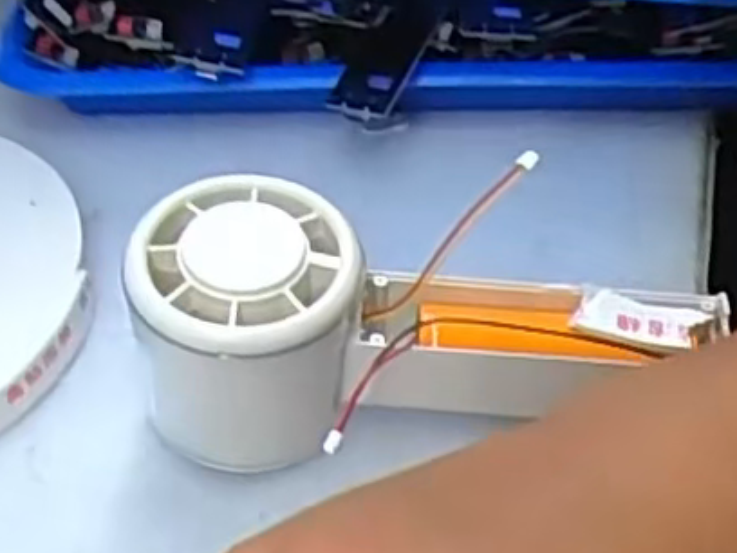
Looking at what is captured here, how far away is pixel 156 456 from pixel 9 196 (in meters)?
0.111

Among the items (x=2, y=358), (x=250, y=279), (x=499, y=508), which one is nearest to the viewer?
(x=499, y=508)

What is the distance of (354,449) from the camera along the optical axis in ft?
0.992

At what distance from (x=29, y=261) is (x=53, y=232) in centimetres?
1.2

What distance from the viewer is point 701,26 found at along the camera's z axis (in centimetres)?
36.3

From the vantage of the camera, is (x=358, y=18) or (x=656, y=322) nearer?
(x=656, y=322)

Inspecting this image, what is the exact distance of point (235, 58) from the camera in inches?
14.52

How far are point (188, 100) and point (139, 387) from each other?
110mm

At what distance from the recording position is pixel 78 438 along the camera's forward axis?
314mm

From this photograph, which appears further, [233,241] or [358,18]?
[358,18]

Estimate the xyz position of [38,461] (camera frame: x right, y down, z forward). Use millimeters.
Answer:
(-90, 50, 312)

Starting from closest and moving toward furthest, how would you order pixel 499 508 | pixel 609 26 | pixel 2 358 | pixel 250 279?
pixel 499 508 < pixel 250 279 < pixel 2 358 < pixel 609 26

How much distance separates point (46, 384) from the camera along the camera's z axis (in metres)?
0.323

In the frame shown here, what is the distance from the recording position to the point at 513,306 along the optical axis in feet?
0.991

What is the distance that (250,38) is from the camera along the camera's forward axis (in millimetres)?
401

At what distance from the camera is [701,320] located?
29.4 cm

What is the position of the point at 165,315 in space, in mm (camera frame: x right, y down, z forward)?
(-47, 9, 267)

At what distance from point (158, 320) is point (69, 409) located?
6.8 centimetres

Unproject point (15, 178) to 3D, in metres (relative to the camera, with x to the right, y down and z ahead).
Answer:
(-0.114, -0.032, 0.370)

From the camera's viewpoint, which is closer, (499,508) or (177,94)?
(499,508)

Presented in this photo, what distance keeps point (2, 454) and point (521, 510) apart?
0.182 metres

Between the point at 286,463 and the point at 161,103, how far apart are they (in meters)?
0.145

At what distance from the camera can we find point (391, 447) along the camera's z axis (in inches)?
11.96
